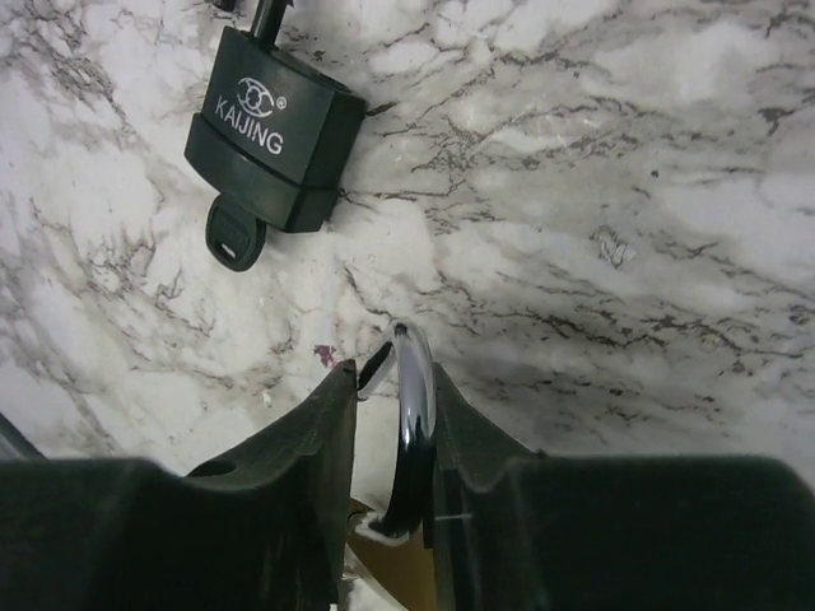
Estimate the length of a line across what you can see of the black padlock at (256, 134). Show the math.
Actual span ~ 5.6 cm
Edges: (195, 115), (345, 162)
Apparent span = sqrt((345 - 195)**2 + (162 - 115)**2) = 157 px
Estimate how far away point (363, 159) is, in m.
0.17
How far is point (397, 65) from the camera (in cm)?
15.4
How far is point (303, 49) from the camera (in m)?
0.17
